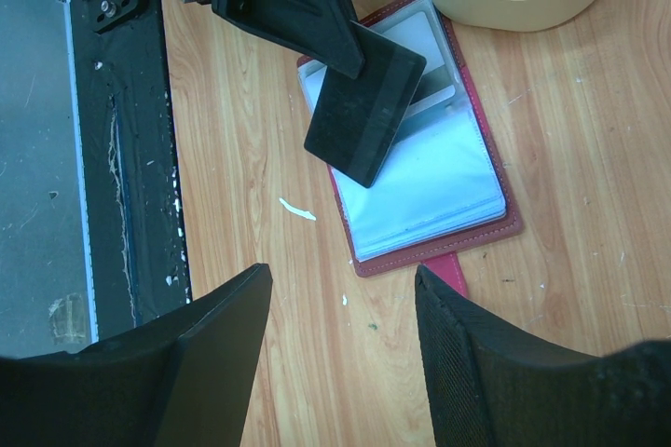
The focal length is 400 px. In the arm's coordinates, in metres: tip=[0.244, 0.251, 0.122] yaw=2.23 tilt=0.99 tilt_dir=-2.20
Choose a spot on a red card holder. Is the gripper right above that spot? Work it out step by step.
Red card holder: pixel (496, 230)
Going straight down, the gripper lands at: (412, 264)
Offset right in the picture ≈ 0.050 m
Offset up in the picture ≈ 0.020 m
Picture right, in the arm's axes = (cos(yaw), sin(yaw)) = (cos(2.23), sin(2.23)) = (-0.612, 0.790)
Picture up, in the arm's axes = (-sin(yaw), cos(yaw)) = (-0.790, -0.612)
Move = offset right * picture right + offset up * picture up = 0.050 * (-0.612, 0.790) + 0.020 * (-0.790, -0.612) = (-0.046, 0.027) m
Target = tip + move = (0.244, 0.251) + (-0.046, 0.027) = (0.198, 0.278) m
Distance to move = sqrt((-0.046)^2 + 0.027^2) = 0.053 m
Lined up (within 0.02 m)? 0.053 >= 0.02, so no
